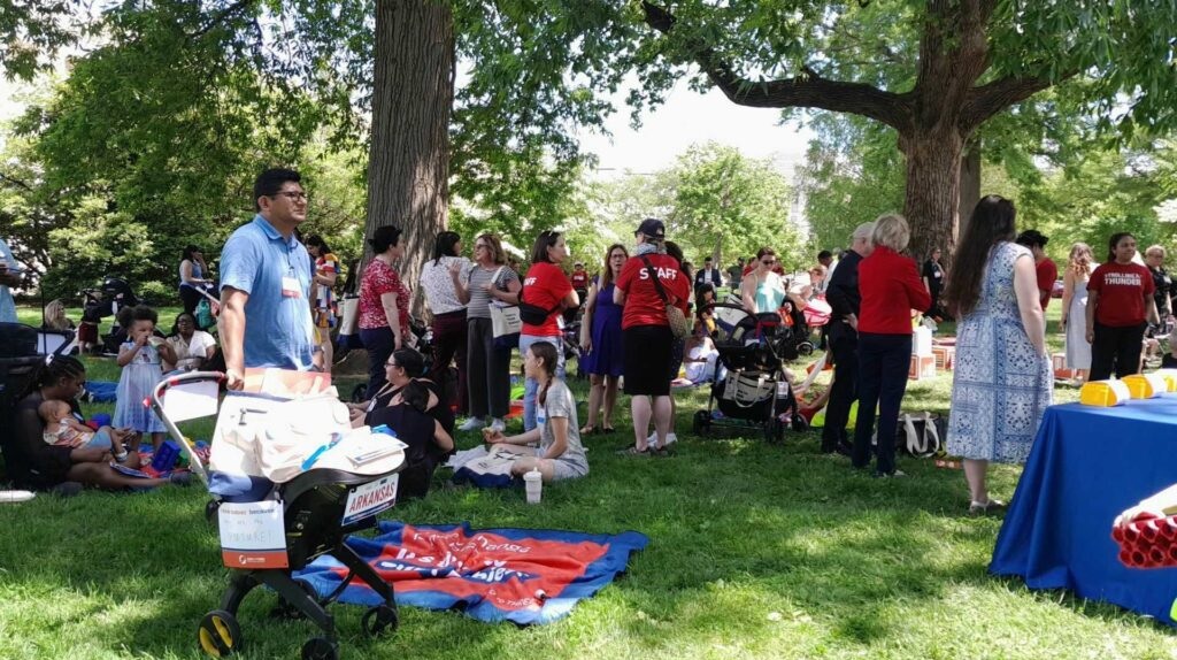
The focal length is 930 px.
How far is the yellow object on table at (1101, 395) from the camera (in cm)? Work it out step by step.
Edge pixels: (1079, 397), (1129, 392)
True size ≈ 23.6 cm
Apparent size = √((1129 − 1079)² + (397 − 392)²) = 50 px
Distance = focal length × true size ÷ apparent size = 930 × 23.6 ÷ 50 = 439.0 cm
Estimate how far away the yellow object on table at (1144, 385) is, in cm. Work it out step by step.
Edge pixels: (1127, 390), (1166, 382)
True size ≈ 19.6 cm
Apparent size = √((1166 − 1127)² + (390 − 382)²) = 40 px
Distance = focal length × true size ÷ apparent size = 930 × 19.6 ÷ 40 = 455.7 cm
